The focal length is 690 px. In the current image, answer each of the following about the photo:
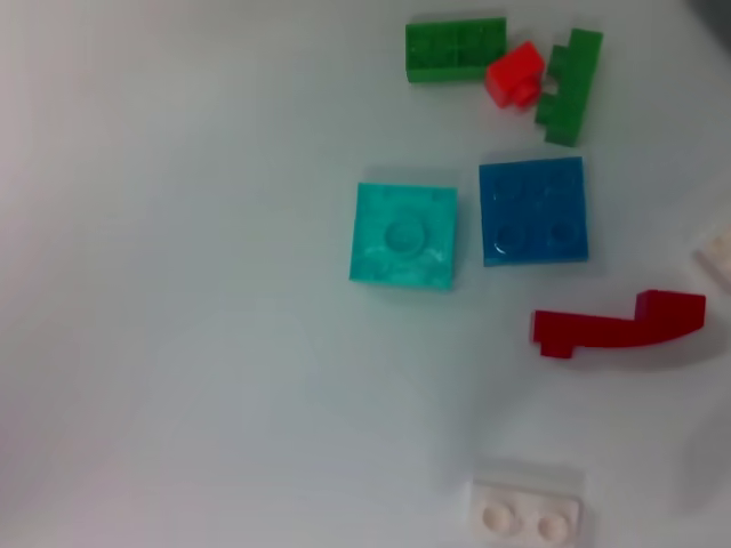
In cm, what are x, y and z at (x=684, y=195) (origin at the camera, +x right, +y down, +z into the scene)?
(9.7, -2.6, 21.8)

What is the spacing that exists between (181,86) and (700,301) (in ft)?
0.601

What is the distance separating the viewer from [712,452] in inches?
8.11

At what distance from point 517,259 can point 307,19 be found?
111mm

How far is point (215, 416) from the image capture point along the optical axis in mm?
226

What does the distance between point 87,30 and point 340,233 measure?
12.0cm

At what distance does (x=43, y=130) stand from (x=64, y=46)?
3.2 centimetres

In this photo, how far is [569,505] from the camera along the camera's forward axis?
0.203m

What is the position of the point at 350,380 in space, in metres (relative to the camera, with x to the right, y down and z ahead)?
(-0.007, 0.033, 0.222)

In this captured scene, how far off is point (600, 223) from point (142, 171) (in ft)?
0.508

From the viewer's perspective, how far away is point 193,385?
8.98 inches

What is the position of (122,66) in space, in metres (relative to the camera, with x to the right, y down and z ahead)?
(-0.089, -0.075, 0.248)

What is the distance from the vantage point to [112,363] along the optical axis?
0.233m

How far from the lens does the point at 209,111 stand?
0.793 ft

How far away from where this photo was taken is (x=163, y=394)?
0.751 ft

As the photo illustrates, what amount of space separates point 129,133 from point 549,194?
5.72 inches

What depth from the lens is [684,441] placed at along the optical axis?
0.681 ft

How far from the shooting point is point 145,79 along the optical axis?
9.69 inches
